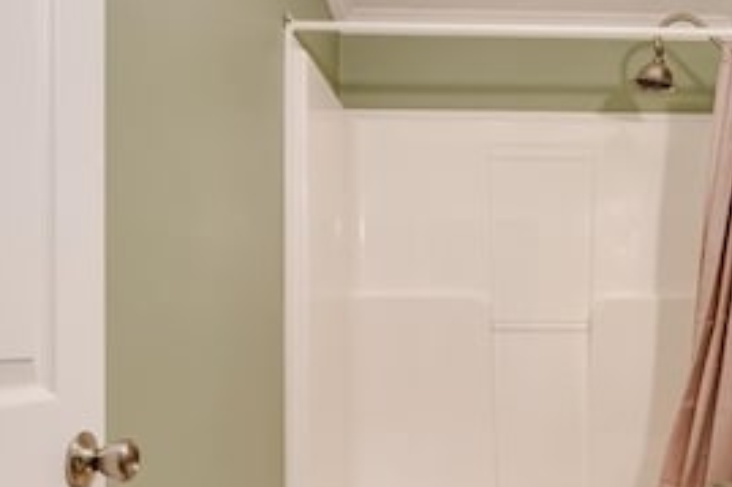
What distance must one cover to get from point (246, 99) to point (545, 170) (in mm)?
1495

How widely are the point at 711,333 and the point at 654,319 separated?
0.73 meters

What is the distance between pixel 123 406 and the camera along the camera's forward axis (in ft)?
4.24

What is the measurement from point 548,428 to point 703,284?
1.00m

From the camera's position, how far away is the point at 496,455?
302 cm

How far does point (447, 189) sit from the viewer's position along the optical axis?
3.19 metres

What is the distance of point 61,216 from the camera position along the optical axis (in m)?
0.87

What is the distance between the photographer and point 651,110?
3100mm

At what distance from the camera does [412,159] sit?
3.22m

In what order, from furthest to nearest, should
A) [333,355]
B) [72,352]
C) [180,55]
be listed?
1. [333,355]
2. [180,55]
3. [72,352]

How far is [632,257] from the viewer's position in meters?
3.05

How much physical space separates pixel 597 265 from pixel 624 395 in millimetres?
549

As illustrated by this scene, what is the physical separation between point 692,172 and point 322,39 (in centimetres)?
153

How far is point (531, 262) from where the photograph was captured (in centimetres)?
311

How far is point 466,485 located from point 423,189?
3.99 feet

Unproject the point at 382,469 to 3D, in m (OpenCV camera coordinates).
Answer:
(0.08, 0.91, 3.06)

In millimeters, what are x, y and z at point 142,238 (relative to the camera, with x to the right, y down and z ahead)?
(-354, 1, 1398)

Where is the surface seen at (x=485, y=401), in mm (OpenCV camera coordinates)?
(497, 645, 3057)

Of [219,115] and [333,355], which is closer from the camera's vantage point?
[219,115]

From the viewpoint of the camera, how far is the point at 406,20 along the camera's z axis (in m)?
3.21

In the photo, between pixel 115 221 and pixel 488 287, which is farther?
pixel 488 287

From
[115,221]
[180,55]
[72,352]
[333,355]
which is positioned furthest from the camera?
[333,355]

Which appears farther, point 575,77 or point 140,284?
point 575,77
